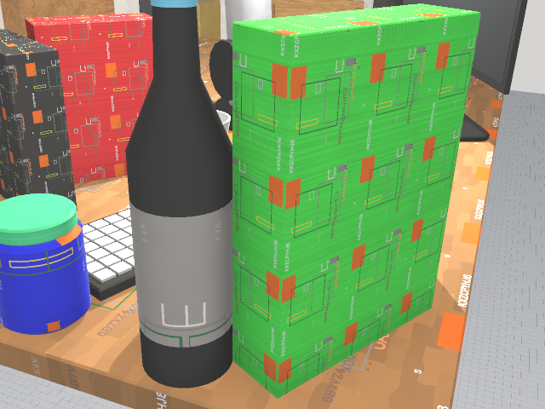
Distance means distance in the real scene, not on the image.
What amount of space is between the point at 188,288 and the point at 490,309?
179.9 centimetres

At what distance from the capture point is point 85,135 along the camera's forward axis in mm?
811

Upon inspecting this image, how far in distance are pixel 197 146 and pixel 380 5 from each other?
311mm

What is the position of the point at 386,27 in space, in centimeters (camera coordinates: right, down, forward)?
(7.5, -11.7, 40.3)

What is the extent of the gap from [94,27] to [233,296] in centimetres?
45.3

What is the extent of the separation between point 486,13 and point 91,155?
23.12 inches

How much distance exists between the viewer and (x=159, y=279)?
0.44m

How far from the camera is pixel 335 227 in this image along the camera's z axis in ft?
1.45

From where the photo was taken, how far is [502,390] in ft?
5.50

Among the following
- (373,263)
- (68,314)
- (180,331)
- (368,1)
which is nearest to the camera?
(180,331)

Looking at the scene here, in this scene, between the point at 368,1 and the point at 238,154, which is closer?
the point at 238,154

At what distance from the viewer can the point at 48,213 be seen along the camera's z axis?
0.52 meters

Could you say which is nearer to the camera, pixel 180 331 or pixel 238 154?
pixel 238 154

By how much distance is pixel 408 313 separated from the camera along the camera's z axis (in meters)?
0.56

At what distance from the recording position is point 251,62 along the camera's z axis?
387 mm

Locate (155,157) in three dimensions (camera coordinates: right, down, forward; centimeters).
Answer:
(-7.7, -3.1, 40.0)

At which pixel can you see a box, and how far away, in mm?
(100, 83), 794 mm

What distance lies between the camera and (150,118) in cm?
40.2
